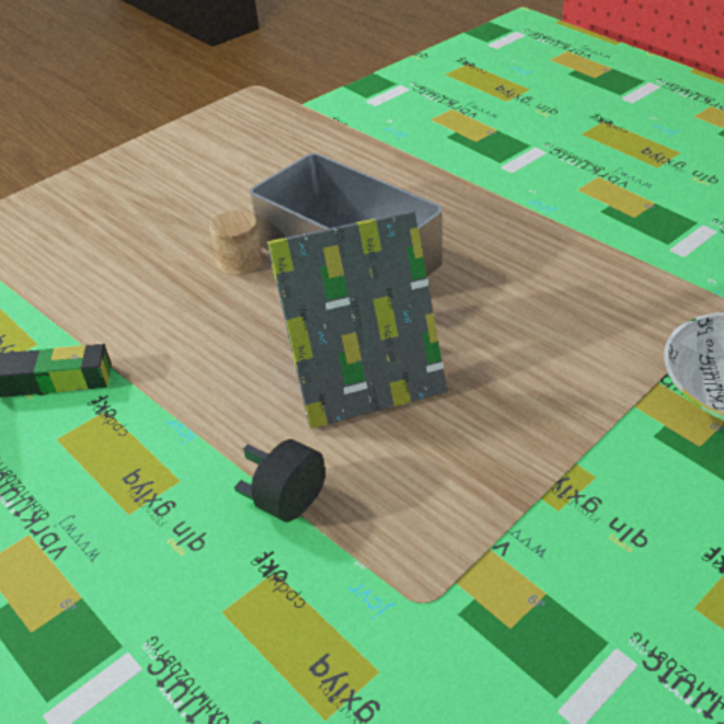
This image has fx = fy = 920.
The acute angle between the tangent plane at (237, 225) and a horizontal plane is 1 degree.
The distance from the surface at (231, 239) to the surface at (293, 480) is 223 mm.
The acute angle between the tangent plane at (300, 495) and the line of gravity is 0 degrees.
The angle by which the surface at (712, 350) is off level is 38 degrees.
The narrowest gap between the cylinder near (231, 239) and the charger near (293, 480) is 179 mm.
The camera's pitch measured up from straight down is 47 degrees.
